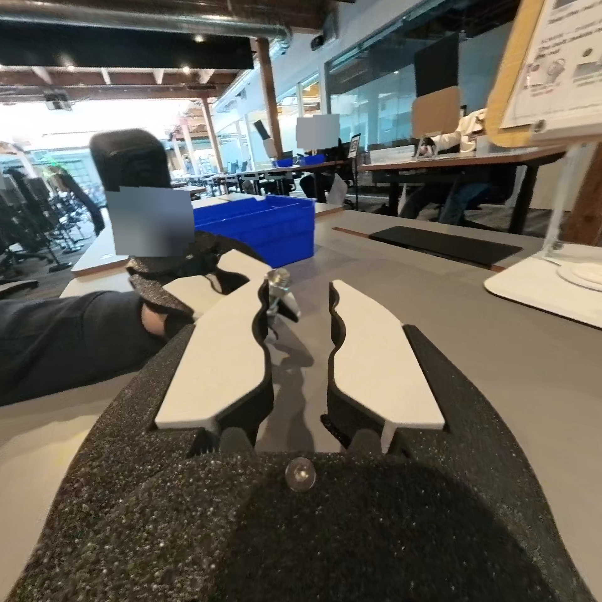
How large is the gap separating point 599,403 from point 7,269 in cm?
534.5

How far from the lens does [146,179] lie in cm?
18.1

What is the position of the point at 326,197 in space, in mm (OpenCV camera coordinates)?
(376, -1543, 3761)

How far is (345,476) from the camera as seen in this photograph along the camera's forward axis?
1.90 inches

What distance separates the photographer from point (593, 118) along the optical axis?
241 mm

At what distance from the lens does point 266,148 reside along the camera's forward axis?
3477 mm

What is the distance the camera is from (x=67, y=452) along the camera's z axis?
18.5cm

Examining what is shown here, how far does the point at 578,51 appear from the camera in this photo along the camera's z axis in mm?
257

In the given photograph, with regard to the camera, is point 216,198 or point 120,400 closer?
point 120,400

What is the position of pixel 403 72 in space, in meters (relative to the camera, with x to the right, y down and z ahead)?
(1.567, -3.480, 3.854)

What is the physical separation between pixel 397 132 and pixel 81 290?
5.12 m

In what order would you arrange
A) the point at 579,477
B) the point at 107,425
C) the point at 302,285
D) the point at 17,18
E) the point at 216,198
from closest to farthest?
the point at 107,425, the point at 579,477, the point at 302,285, the point at 216,198, the point at 17,18

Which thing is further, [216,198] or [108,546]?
[216,198]

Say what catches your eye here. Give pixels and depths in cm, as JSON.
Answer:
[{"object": "black mat", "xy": [446, 244], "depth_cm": 45.8}, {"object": "bolt", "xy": [276, 295], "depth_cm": 15.4}]

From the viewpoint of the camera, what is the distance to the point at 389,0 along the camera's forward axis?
3.54 metres

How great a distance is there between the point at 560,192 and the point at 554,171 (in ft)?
12.11

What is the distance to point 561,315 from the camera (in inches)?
9.89

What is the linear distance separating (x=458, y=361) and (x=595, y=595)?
0.440ft
